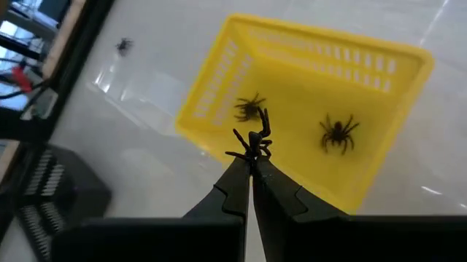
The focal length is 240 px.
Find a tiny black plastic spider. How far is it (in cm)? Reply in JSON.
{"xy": [249, 108], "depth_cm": 23.5}
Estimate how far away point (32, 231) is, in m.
0.313
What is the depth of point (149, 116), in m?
0.318
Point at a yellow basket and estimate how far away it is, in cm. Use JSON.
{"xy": [322, 71], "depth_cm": 20.1}
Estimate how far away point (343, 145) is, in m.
0.187
